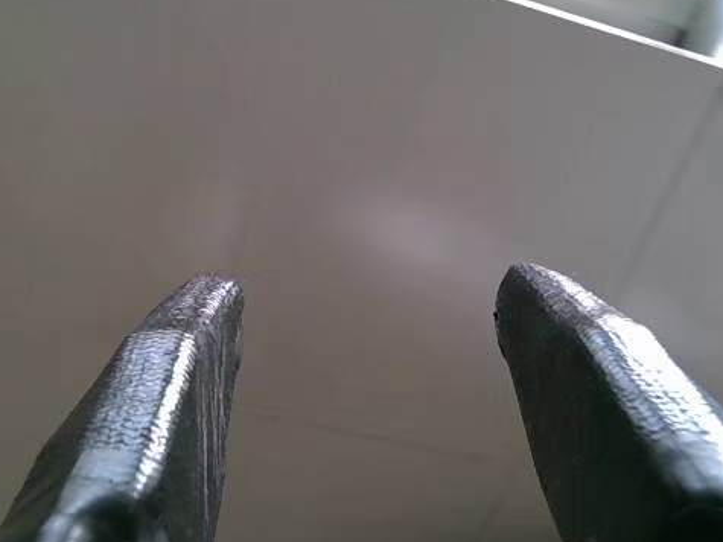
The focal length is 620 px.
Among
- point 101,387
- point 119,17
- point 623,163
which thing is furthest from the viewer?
point 623,163

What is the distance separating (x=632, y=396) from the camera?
6.7 centimetres

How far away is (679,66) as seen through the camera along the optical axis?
10.64 inches

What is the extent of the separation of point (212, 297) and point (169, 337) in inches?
0.62

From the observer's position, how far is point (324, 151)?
10.57 inches

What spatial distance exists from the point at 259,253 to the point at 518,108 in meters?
0.132

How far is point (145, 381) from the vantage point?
0.066m

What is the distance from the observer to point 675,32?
1.129ft

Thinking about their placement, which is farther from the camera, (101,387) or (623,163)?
(623,163)

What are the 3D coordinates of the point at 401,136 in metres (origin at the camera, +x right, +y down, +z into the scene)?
(0.017, -0.059, 0.269)

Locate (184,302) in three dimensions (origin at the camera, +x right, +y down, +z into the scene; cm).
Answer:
(-2.5, 0.4, 8.5)

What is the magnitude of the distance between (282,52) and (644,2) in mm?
211

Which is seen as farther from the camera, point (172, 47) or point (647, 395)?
point (172, 47)

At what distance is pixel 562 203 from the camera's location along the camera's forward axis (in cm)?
29.1

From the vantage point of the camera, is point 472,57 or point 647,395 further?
point 472,57

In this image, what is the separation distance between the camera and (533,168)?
0.282 metres

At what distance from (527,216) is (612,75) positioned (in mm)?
70

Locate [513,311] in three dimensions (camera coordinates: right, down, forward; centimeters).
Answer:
(2.4, 0.6, 9.9)

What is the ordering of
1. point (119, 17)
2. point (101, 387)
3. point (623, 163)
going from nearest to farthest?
point (101, 387) < point (119, 17) < point (623, 163)

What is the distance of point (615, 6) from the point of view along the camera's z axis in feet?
1.099

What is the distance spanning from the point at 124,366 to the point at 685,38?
0.369 meters

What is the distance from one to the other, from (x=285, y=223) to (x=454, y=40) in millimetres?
107

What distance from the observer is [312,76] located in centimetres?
25.4
